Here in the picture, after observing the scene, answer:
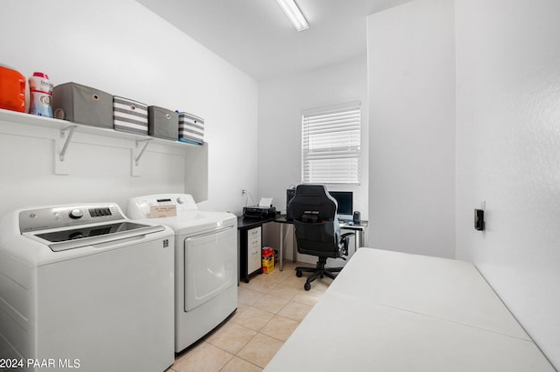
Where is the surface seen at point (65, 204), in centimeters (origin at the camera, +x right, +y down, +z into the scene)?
(-148, 13, 156)

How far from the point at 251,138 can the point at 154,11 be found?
1984 mm

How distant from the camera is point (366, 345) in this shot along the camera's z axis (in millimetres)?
581

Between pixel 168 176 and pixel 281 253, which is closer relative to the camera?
pixel 168 176

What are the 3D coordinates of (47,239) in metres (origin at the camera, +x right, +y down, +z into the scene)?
(-1.28, 0.30, 1.25)

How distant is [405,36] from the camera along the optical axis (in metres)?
2.02

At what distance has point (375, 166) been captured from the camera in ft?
6.96

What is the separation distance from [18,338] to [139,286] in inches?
19.9

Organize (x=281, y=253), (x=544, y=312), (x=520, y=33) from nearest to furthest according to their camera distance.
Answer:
(x=544, y=312)
(x=520, y=33)
(x=281, y=253)

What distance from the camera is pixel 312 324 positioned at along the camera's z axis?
0.67m

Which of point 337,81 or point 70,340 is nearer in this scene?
point 70,340

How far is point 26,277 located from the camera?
1.02 meters

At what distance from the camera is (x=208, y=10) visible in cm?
229

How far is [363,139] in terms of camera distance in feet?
10.4

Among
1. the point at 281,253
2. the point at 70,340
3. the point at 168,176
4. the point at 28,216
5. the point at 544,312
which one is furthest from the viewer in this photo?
the point at 281,253

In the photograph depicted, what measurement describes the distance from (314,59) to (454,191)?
251cm

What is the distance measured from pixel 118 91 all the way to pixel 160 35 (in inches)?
33.4

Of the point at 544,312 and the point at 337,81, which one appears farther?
the point at 337,81

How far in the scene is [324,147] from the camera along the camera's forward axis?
3456 mm

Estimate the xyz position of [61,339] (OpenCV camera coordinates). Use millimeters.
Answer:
(-1011, 712, 1047)

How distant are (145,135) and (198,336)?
5.57 feet

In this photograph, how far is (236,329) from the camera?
1.98 metres

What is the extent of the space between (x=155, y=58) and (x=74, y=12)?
2.19ft
